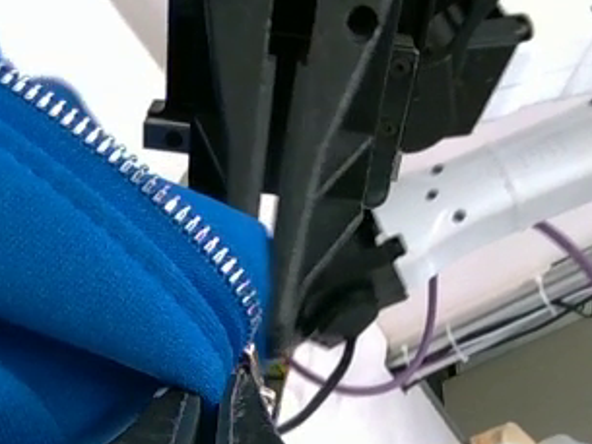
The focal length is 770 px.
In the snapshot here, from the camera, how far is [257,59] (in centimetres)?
18.3

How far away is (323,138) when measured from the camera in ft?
0.59

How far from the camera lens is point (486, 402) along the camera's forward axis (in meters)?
3.83

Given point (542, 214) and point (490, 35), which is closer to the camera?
point (490, 35)

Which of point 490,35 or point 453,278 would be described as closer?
point 490,35

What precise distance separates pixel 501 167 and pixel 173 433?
39.7 cm

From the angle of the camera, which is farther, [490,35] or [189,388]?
[490,35]

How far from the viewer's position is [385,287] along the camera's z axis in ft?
1.59

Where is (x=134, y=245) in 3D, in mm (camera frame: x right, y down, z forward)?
(-26, 4, 124)

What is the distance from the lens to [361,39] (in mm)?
187

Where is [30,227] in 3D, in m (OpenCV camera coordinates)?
(-0.042, 0.001, 0.118)

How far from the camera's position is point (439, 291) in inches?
33.15

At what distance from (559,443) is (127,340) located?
37.64 inches

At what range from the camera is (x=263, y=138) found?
0.601 feet

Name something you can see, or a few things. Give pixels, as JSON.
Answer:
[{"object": "zipper teeth", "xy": [105, 150]}]

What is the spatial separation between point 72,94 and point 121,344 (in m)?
0.45

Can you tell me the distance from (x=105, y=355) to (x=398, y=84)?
13.4cm

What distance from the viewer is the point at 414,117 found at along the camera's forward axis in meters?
0.33
